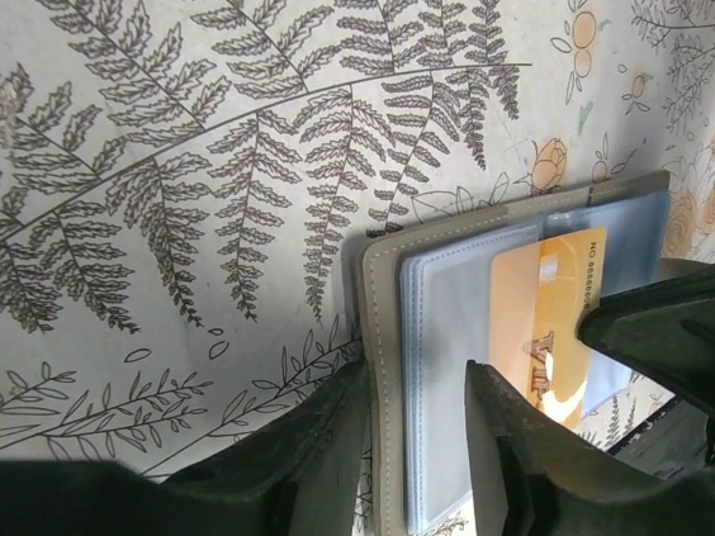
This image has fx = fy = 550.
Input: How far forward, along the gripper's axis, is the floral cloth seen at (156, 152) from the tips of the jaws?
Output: 0.006 metres
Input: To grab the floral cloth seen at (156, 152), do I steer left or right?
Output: left
